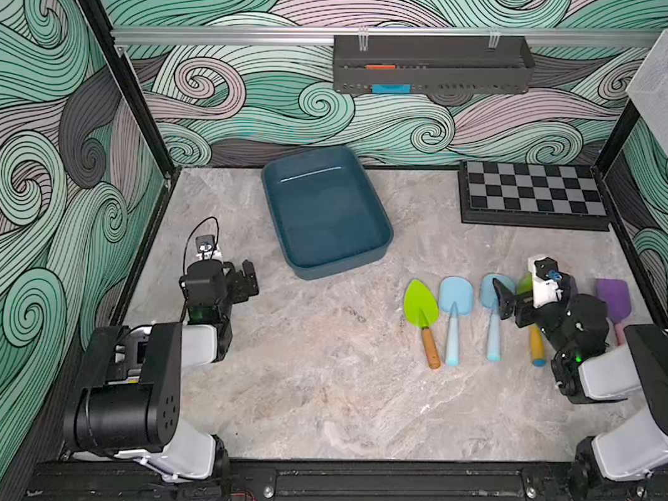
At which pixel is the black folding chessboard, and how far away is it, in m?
(524, 194), 1.125 m
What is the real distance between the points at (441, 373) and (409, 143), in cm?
60.3
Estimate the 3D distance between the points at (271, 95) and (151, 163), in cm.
37.9
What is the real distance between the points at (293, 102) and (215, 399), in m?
0.683
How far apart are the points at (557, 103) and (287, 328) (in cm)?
83.3
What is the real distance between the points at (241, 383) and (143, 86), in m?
0.717
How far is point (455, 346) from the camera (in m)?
0.892
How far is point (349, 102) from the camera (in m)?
1.131
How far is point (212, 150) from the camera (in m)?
1.245
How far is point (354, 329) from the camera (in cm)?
94.1
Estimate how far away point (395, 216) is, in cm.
113.4
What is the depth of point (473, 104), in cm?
113.5
